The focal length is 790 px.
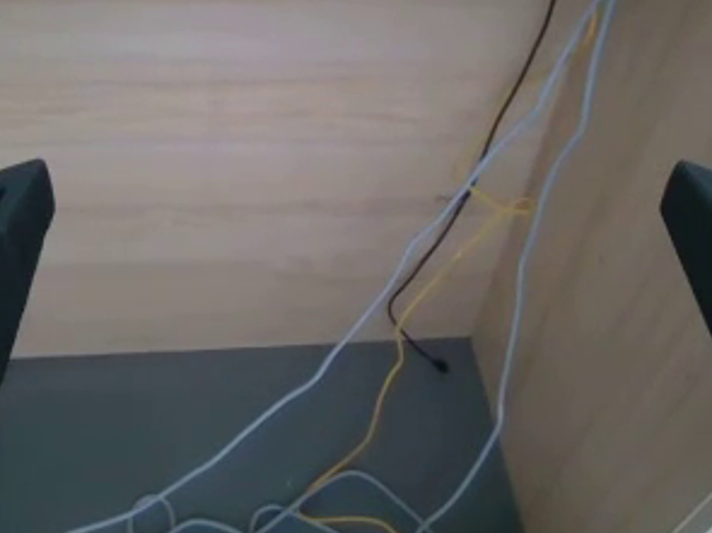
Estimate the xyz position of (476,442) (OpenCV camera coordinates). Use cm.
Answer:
(17.2, 26.0, 121.8)

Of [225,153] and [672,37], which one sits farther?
[225,153]

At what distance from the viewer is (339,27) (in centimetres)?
84.8

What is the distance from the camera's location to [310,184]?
1.021m

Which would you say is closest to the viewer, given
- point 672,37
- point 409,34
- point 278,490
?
point 672,37

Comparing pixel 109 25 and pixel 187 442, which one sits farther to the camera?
pixel 187 442

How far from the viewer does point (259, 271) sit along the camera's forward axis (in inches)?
44.95

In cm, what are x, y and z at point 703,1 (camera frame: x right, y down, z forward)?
(30.0, -23.1, 70.6)

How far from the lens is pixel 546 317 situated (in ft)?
3.432

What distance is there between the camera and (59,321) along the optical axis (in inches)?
46.09

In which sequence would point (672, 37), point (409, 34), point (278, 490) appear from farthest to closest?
point (278, 490) > point (409, 34) > point (672, 37)

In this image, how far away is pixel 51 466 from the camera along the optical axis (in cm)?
111.5

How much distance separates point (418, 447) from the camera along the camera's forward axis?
1201 mm

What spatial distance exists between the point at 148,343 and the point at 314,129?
1.599ft

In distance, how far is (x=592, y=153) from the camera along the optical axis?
0.901 meters

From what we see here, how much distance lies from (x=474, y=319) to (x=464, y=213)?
9.81 inches

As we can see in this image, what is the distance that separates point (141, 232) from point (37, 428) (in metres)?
0.343

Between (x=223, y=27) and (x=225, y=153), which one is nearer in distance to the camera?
(x=223, y=27)

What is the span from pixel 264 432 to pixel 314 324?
0.606ft

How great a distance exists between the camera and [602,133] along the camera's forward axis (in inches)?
34.71

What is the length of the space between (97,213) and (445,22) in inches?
19.48

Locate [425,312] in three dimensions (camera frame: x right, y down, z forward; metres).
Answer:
(0.103, 0.071, 1.265)

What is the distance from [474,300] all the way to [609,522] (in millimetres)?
412
